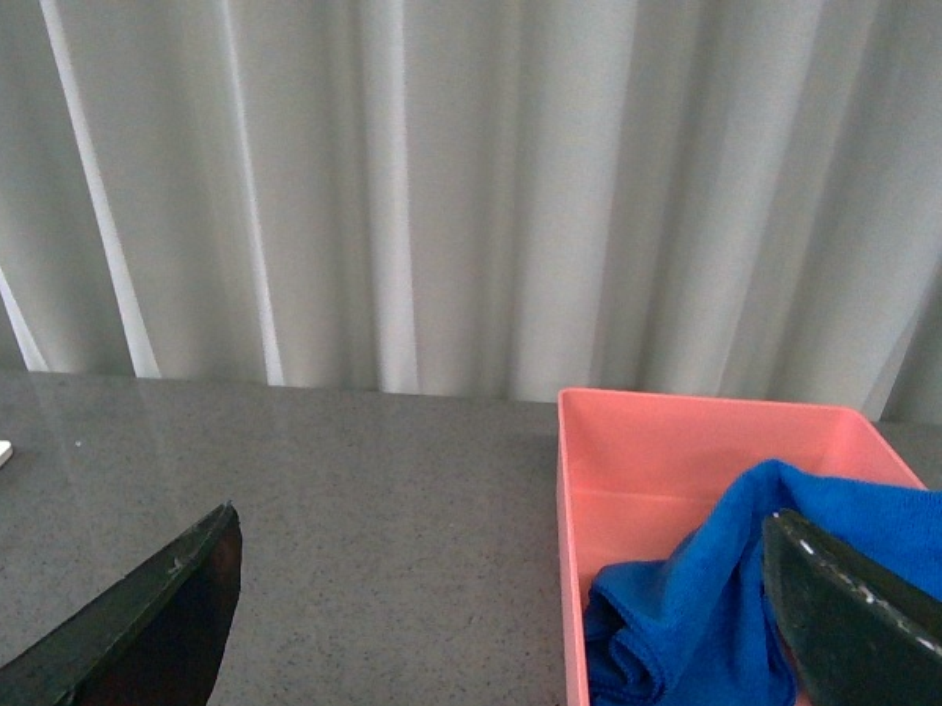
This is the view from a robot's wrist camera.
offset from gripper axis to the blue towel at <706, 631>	Right: 16.3 centimetres, down: 26.7 centimetres.
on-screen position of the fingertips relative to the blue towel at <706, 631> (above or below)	Above.
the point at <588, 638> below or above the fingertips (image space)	Below.
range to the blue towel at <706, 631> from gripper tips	36.6 centimetres.
